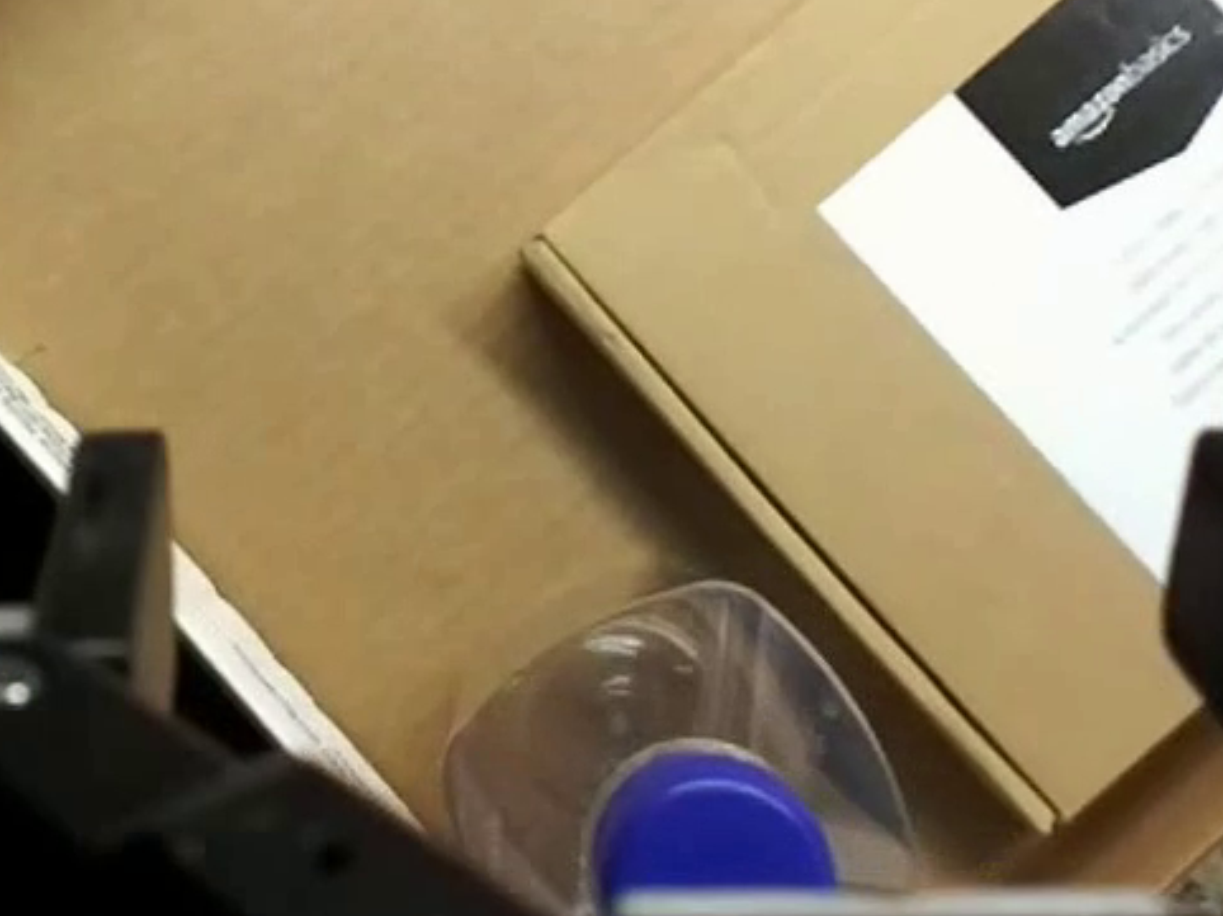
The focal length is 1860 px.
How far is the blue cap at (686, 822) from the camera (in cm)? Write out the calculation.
True span ≈ 2.8 cm
Opposite edges: (592, 830), (812, 812)
Apparent span = √((812 − 592)² + (830 − 812)²) = 221 px
Distance from the camera = focal length × true span ÷ apparent span = 1860 × 2.8 ÷ 221 = 23.6 cm
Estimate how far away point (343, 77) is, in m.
0.432
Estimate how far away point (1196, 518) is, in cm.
15.6
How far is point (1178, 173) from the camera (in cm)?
39.0
